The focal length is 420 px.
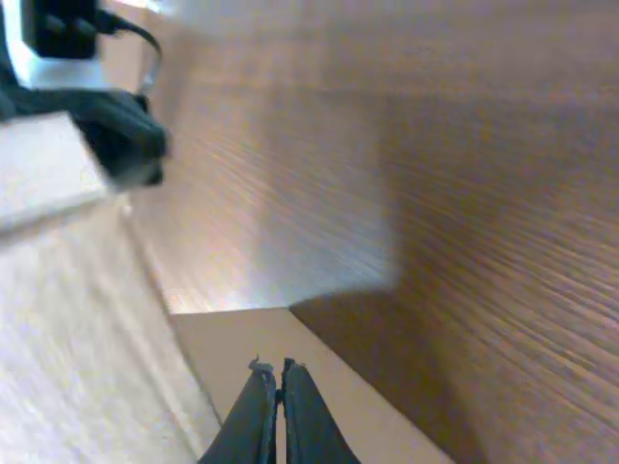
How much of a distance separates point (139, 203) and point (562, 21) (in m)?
0.729

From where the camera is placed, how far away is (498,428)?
182mm

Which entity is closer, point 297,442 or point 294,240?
point 297,442

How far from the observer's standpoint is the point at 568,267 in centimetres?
16.1

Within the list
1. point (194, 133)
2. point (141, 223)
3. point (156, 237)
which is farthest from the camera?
point (141, 223)

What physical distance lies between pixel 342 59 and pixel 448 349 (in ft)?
0.616

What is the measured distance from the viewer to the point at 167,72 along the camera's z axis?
626mm

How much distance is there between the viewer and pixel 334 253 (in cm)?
27.7

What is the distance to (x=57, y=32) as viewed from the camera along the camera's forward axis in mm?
244

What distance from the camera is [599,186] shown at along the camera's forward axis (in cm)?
15.3

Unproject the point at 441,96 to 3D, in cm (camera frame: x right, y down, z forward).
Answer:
(6.5, -6.7, 20.9)

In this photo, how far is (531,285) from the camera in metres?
0.172

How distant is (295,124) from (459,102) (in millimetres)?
146

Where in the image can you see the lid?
(16, 297)

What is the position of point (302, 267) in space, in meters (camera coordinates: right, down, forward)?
(-0.006, 0.026, 0.308)

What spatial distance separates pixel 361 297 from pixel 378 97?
0.388 ft

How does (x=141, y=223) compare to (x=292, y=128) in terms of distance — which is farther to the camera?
(x=141, y=223)

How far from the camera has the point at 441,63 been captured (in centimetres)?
21.0
